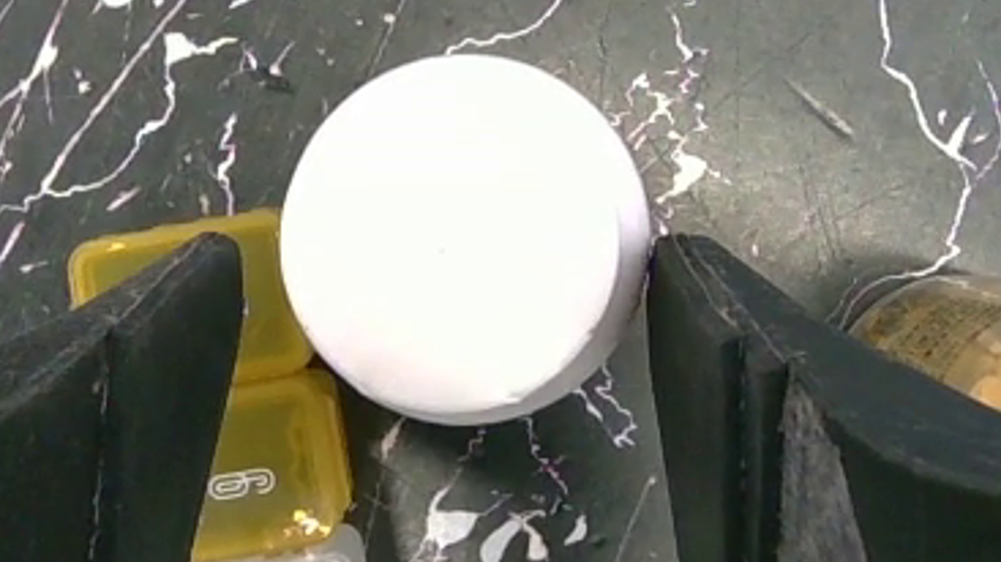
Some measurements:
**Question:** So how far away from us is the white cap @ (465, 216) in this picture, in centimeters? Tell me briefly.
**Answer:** In this image, the depth of the white cap @ (465, 216) is roughly 12.2 cm.

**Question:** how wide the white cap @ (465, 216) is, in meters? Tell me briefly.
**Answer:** Width-wise, the white cap @ (465, 216) comes in at 0.042 m.

